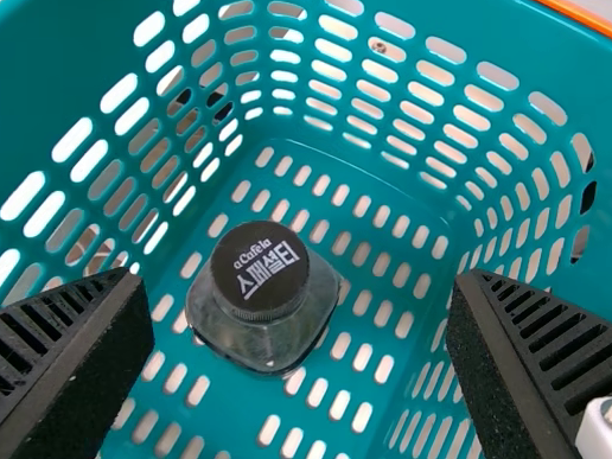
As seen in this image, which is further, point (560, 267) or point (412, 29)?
point (412, 29)

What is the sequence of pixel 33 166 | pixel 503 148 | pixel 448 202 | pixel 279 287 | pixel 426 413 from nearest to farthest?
pixel 279 287, pixel 33 166, pixel 426 413, pixel 503 148, pixel 448 202

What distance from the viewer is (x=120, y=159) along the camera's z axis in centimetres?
25.9

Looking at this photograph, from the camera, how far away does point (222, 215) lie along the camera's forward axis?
14.46 inches

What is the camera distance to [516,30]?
0.781 ft

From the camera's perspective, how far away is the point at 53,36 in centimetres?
19.0

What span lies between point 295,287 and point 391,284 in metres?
0.190

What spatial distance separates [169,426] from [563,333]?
0.935ft

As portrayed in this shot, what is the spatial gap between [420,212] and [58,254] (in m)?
0.260

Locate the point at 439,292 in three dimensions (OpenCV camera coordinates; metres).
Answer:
(0.104, 0.049, 0.353)

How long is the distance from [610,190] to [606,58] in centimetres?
6.7

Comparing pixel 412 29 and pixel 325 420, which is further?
pixel 325 420

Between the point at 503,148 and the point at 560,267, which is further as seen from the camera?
the point at 503,148

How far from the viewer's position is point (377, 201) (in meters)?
0.379

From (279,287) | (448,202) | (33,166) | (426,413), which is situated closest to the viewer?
(279,287)

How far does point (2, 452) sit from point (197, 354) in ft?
0.878

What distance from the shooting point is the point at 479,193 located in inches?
13.11

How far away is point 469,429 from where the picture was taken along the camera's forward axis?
0.680ft

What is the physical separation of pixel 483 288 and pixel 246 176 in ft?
0.968

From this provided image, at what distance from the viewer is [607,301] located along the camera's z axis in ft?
0.543

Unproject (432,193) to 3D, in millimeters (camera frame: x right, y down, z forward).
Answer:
(101, -28, 366)

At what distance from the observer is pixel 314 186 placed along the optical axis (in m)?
0.382

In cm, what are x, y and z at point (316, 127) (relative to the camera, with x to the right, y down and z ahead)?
(0.9, -8.2, 37.4)
